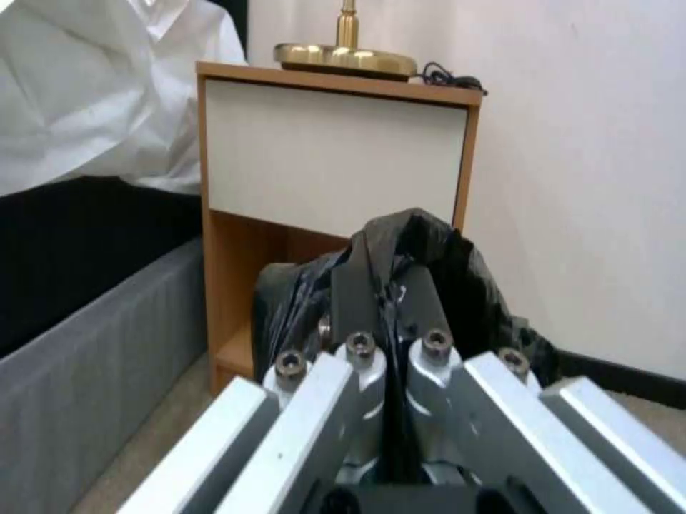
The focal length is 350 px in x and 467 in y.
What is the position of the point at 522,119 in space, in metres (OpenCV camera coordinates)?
(0.361, -0.207, 0.693)

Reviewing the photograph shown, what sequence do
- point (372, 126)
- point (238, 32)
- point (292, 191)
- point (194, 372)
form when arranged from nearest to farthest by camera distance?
point (372, 126) → point (292, 191) → point (194, 372) → point (238, 32)

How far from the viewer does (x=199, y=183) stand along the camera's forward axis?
0.605 metres

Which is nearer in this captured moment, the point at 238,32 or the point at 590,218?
the point at 590,218

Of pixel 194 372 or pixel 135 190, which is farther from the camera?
pixel 194 372

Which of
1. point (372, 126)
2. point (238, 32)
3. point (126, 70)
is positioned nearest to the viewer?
point (126, 70)

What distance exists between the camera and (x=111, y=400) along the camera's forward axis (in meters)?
0.490

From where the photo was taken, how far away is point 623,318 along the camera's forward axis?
0.724 metres

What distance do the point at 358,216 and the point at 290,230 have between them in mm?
402

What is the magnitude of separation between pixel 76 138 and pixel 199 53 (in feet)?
1.175

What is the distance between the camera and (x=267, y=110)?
19.02 inches

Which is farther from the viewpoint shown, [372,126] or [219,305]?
[219,305]

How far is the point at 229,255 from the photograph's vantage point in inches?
24.67

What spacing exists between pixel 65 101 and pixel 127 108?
55 mm

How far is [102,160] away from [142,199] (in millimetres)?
110

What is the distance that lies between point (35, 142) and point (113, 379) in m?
0.270

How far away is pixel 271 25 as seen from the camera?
787 mm

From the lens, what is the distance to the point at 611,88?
0.637m

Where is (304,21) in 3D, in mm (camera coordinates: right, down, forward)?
(-82, -391, 764)

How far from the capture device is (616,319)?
28.69 inches

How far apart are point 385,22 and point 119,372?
2.238 ft

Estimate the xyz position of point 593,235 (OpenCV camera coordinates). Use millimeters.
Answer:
(514, -33, 703)

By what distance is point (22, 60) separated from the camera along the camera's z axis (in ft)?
1.030
